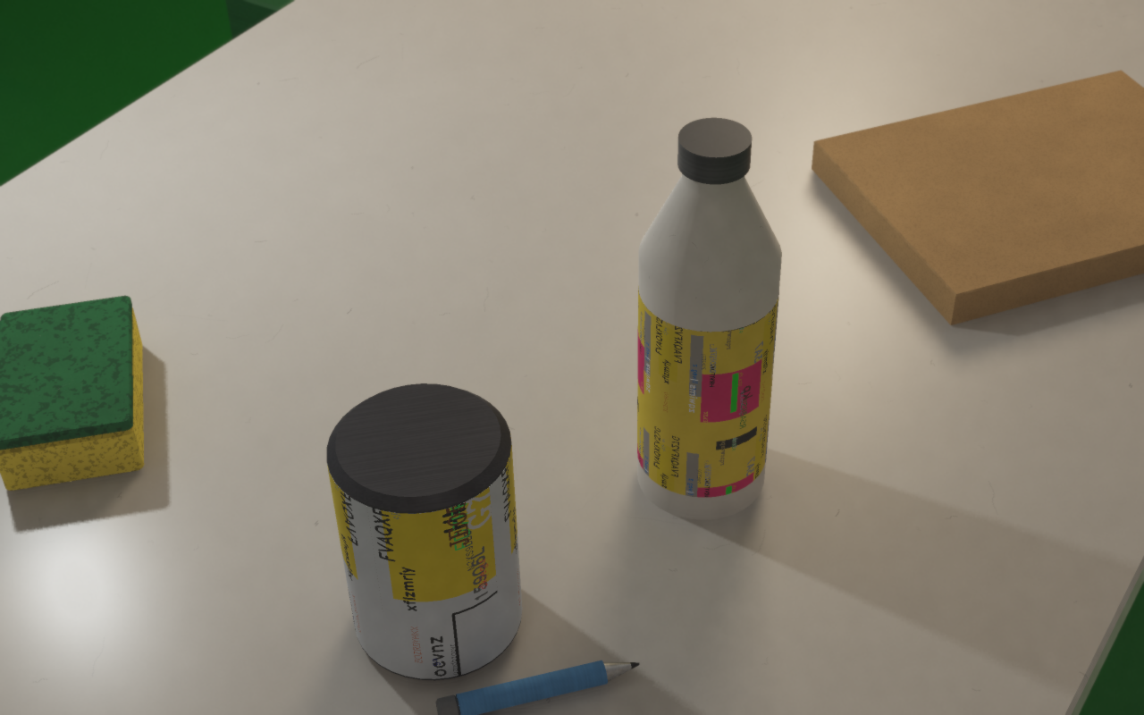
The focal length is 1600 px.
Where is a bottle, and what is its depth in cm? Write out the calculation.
Position in the image: (707, 332)
Edges: (638, 318), (777, 319)
Span in the image = sqrt((777 - 638)**2 + (319 - 318)**2) = 139 px
Physical span ~ 6.0 cm
Distance = focal length * physical span / span in the image = 1600 * 6.0 / 139 = 69.1 cm
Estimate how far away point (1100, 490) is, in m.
0.759
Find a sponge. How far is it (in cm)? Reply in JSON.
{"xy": [71, 392], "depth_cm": 77.8}
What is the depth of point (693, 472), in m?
0.731
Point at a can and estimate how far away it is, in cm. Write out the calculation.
Position in the image: (427, 529)
Edges: (414, 385), (434, 679)
Span in the image = sqrt((434 - 414)**2 + (679 - 385)**2) = 295 px
Physical span ~ 12.5 cm
Distance = focal length * physical span / span in the image = 1600 * 12.5 / 295 = 67.8 cm
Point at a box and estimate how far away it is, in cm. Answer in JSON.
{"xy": [1003, 194], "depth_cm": 91.1}
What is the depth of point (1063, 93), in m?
0.993
